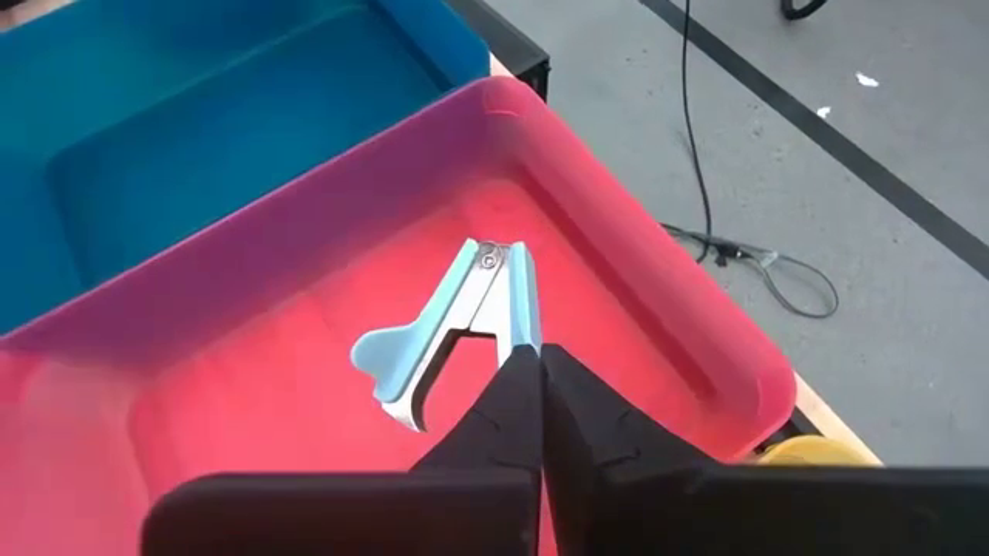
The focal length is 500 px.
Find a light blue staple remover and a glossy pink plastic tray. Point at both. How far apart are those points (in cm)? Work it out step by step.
Light blue staple remover: at (482, 303), depth ≈ 13.5 cm
Glossy pink plastic tray: at (180, 379), depth ≈ 24.8 cm
Offset in the image plane ≈ 15.9 cm
Depth offset = 24.8 − 13.5 = 11.3 cm
Total distance = √(offset in the image plane² + depth offset²) = √(15.9² + 11.3²) = 19.5 cm
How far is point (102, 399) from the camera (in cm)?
23.0
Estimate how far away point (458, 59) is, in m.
0.269
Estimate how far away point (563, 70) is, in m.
1.416
